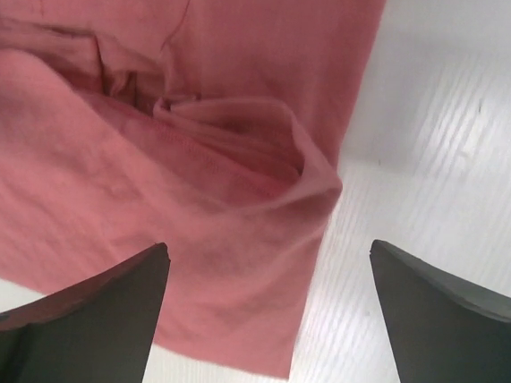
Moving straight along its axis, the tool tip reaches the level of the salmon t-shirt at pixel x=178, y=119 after 2.8 in.
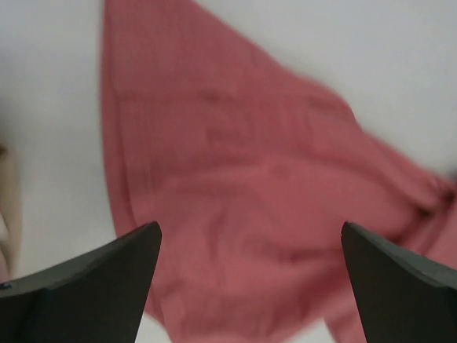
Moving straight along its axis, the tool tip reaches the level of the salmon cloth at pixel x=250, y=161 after 4.9 in.
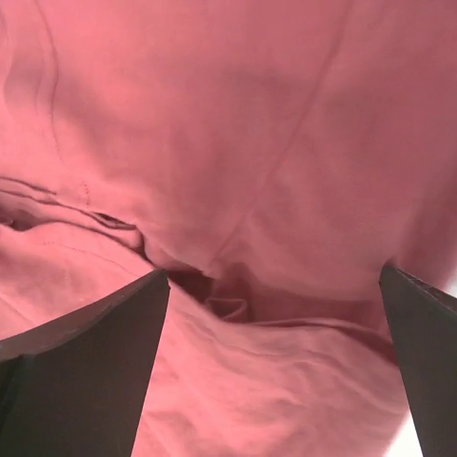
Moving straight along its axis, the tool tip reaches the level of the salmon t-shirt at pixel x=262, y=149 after 1.6 in.
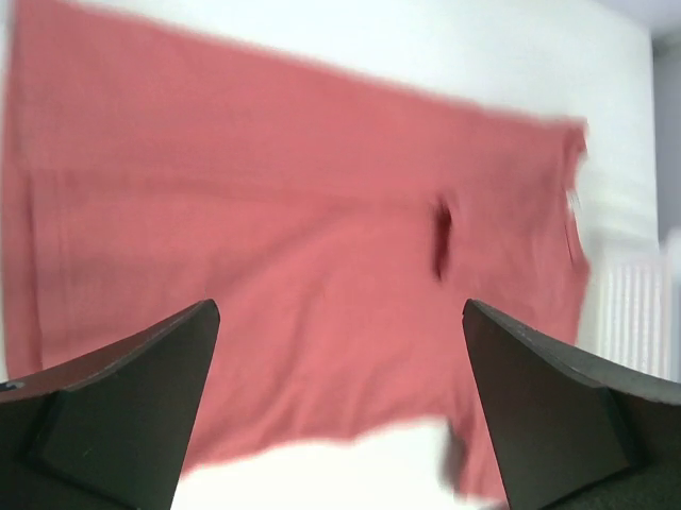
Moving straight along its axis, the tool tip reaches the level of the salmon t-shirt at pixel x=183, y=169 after 7.5 in.
